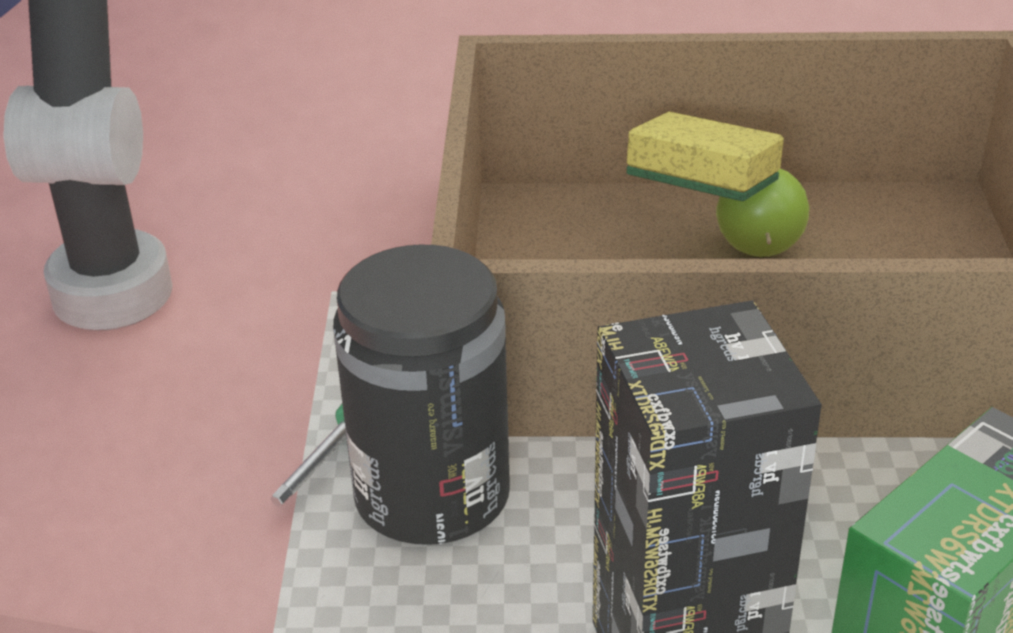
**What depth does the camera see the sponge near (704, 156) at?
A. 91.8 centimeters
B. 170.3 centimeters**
A.

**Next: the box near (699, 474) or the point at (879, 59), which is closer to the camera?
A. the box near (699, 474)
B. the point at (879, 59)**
A.

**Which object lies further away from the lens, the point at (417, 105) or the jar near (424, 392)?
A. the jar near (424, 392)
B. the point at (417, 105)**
B.

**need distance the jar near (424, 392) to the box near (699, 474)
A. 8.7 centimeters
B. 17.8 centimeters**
B.

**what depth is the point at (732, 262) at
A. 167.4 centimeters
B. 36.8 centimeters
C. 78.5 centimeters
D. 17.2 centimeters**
C.

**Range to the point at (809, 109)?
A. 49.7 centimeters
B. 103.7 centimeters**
B.

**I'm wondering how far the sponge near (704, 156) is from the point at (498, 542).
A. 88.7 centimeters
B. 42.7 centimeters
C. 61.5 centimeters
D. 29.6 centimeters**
D.

